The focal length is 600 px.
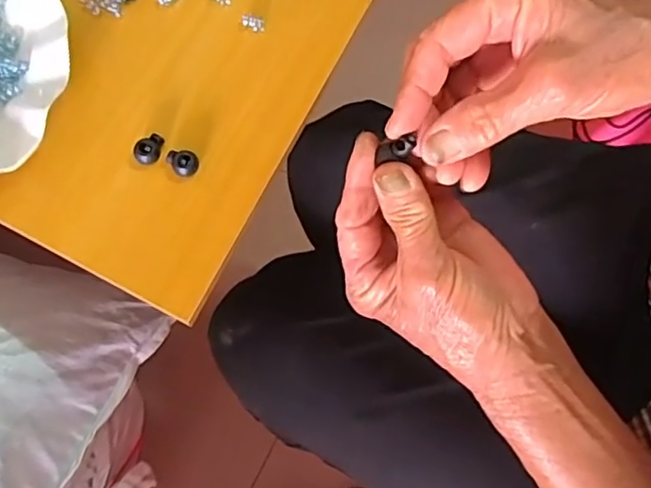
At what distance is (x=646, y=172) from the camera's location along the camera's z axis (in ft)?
1.404

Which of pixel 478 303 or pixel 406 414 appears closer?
pixel 478 303

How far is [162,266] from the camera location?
0.344 meters

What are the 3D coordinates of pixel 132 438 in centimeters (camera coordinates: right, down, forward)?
(-22.3, 22.2, 69.9)

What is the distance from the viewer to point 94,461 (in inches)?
23.71

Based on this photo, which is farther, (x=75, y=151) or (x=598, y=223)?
(x=598, y=223)

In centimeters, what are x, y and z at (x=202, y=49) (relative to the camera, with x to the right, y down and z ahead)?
(-8.0, -12.6, 37.9)

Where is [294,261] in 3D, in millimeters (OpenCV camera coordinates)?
(-24, 13, 463)

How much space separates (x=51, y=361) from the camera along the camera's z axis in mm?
442

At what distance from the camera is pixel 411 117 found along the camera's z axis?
0.274 metres

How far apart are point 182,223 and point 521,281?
0.627 ft

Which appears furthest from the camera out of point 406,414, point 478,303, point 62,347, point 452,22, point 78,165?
point 62,347

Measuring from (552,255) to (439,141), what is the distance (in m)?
0.209

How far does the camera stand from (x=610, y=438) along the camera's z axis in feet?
1.028

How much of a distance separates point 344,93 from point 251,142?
0.583 metres

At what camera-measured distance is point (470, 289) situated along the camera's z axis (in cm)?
28.6

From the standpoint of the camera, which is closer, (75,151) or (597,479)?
(597,479)

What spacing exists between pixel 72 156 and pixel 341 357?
212 mm

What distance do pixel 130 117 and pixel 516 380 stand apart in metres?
0.264

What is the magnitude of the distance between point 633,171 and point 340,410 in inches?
10.24

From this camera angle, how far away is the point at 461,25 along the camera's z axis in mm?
259

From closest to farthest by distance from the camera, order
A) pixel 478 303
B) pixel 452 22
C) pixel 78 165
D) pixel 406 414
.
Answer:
pixel 452 22 → pixel 478 303 → pixel 78 165 → pixel 406 414

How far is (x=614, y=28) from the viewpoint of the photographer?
24.3 centimetres
